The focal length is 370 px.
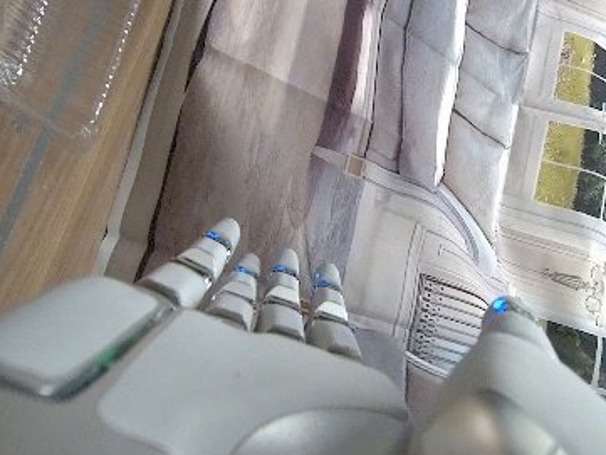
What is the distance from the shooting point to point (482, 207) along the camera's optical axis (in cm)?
62.9

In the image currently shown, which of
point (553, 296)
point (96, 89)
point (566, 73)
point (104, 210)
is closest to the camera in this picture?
point (96, 89)

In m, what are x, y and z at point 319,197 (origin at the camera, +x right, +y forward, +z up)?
(0.024, 0.481, 0.035)

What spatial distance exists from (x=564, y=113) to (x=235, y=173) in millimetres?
641

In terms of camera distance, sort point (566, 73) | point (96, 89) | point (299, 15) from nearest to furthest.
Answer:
1. point (96, 89)
2. point (299, 15)
3. point (566, 73)

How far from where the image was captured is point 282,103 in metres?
0.491

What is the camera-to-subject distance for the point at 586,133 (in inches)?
26.18

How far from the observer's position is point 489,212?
0.639m

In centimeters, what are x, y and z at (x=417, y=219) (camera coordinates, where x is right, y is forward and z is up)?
(16.2, 50.9, 1.1)

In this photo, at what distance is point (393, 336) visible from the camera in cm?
47.0

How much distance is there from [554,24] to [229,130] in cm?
70.1

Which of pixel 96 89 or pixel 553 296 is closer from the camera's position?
pixel 96 89

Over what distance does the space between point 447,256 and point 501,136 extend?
318 millimetres

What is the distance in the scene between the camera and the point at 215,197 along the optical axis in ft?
1.538

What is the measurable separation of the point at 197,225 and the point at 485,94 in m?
0.577

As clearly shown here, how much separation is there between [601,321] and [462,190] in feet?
1.127

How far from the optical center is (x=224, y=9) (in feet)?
1.611

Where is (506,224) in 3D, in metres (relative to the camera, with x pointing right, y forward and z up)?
(0.377, 0.654, 0.006)

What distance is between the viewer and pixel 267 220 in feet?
1.528

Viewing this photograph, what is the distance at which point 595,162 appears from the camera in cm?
65.2

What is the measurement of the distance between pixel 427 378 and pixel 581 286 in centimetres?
37.6

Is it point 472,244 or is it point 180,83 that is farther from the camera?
point 472,244

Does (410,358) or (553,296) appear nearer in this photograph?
(410,358)
